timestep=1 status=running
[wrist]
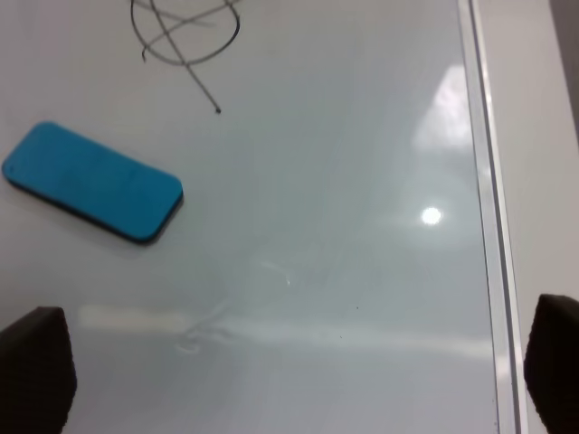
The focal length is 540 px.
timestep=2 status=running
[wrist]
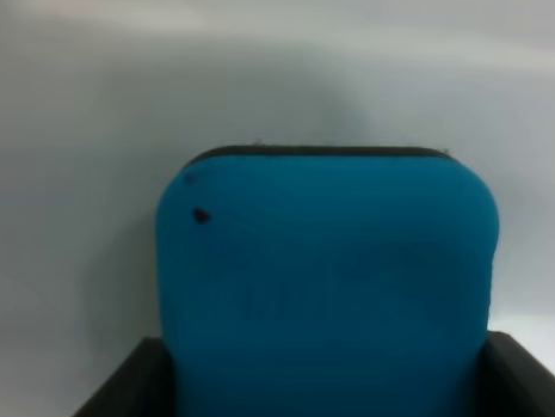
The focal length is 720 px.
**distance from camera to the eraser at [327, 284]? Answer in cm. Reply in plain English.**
Relative to the camera, the eraser at [327, 284] sits at a depth of 12 centimeters.

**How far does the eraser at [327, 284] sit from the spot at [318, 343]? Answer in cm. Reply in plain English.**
Straight-line distance, the spot at [318, 343] to the eraser at [327, 284]: 1 centimeter.

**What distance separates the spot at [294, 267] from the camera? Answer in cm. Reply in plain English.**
The estimated depth of the spot at [294, 267] from the camera is 12 centimeters.

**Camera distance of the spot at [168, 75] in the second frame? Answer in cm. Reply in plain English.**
In camera coordinates, the spot at [168, 75] in the second frame has a depth of 15 centimeters.

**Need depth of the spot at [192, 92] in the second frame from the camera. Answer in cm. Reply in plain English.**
Seen from the camera, the spot at [192, 92] in the second frame lies at a depth of 15 centimeters.

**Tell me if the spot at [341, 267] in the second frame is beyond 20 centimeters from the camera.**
No.

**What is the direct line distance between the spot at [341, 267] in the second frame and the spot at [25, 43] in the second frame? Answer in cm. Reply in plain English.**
The real-world distance between the spot at [341, 267] in the second frame and the spot at [25, 43] in the second frame is approximately 8 centimeters.

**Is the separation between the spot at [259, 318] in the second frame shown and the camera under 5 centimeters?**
No.

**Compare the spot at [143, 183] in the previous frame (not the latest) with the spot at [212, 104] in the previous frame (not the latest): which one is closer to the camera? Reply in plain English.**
In the comparison between the spot at [143, 183] in the previous frame (not the latest) and the spot at [212, 104] in the previous frame (not the latest), the closer to the camera is the spot at [143, 183] in the previous frame (not the latest).

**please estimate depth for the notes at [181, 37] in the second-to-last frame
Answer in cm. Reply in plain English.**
The distance between the lens and the notes at [181, 37] in the second-to-last frame is 43 centimeters.

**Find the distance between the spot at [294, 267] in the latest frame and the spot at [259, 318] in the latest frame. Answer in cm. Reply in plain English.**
The vector from the spot at [294, 267] in the latest frame to the spot at [259, 318] in the latest frame has a length of 1 centimeter.

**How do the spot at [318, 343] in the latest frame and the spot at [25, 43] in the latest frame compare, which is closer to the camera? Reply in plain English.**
The nearer to the camera, of the spot at [318, 343] in the latest frame and the spot at [25, 43] in the latest frame, is the spot at [318, 343] in the latest frame.

